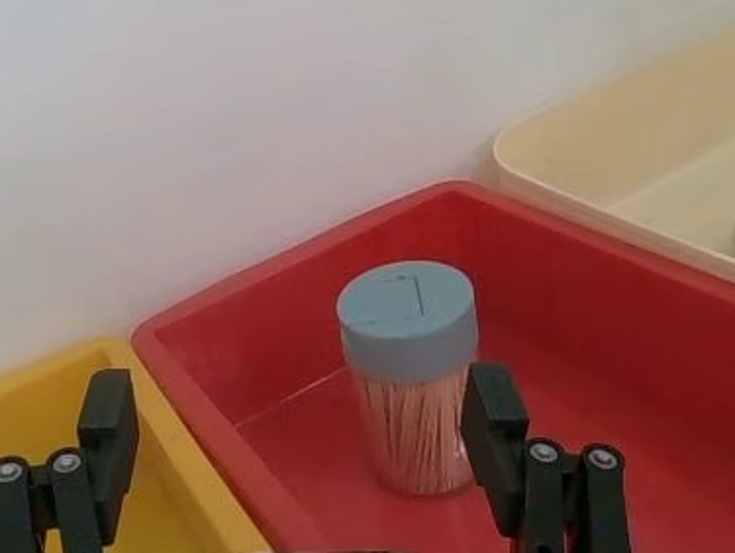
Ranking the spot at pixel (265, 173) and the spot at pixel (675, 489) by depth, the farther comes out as the spot at pixel (265, 173).
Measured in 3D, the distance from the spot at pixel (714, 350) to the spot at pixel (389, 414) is 12 cm.
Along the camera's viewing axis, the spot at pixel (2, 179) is 29 cm out.
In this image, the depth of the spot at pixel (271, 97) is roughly 35 cm.
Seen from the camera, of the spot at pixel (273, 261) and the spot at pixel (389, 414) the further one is the spot at pixel (273, 261).
